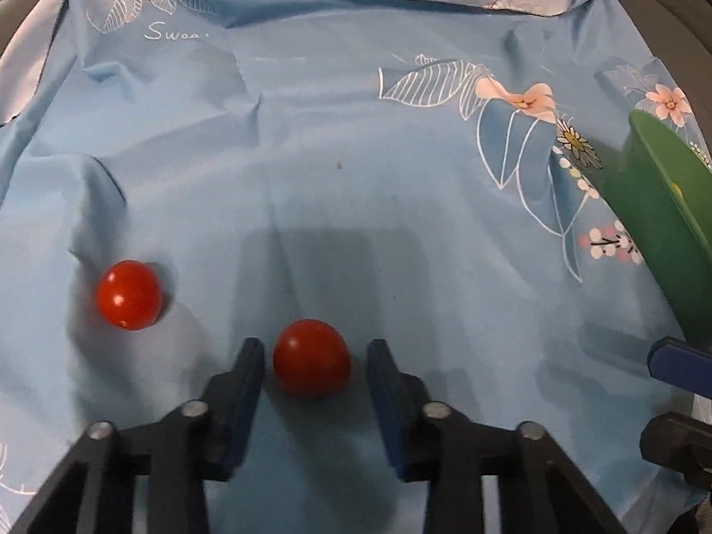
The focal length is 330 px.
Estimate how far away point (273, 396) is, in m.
0.123
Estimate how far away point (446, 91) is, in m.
0.203
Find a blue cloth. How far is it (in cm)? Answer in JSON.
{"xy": [319, 159], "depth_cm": 18.9}
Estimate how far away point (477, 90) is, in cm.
19.6
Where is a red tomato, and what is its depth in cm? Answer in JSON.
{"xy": [311, 357], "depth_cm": 11.0}
